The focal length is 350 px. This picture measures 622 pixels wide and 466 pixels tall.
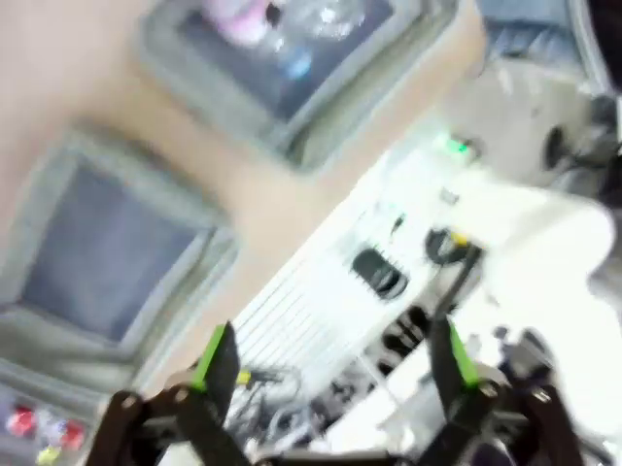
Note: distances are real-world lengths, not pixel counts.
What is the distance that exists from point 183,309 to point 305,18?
0.327 meters

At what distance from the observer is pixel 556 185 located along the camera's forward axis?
2.377m

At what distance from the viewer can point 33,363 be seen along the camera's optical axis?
0.982 feet

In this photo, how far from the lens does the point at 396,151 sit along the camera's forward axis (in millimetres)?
616

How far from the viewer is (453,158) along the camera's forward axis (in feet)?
1.853

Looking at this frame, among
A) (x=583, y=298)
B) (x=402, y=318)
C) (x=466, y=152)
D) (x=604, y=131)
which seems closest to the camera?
(x=583, y=298)

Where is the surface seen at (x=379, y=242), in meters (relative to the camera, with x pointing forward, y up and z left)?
(0.746, -0.008, -0.142)

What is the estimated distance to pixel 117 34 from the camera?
0.841ft

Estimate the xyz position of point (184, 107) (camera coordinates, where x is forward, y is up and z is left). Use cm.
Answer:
(32.3, 13.2, 13.0)

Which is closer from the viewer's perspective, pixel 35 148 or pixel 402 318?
pixel 35 148

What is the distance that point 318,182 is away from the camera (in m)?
0.439

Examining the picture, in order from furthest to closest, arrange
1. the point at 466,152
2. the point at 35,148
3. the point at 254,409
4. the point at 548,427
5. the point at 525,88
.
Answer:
the point at 525,88
the point at 254,409
the point at 466,152
the point at 35,148
the point at 548,427

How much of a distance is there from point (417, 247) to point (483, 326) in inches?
15.18

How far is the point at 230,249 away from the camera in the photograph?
1.168 feet

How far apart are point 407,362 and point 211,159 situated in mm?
740

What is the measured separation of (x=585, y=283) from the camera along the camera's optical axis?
1.171ft

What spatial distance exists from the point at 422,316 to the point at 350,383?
27.5cm

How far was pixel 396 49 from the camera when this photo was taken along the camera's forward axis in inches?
13.98

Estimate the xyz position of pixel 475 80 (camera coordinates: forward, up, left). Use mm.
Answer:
(1547, 809, -830)

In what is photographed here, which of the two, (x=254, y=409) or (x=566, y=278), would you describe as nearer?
(x=566, y=278)

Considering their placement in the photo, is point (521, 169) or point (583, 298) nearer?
point (583, 298)

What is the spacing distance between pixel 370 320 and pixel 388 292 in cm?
18.7

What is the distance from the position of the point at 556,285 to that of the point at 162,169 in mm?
474
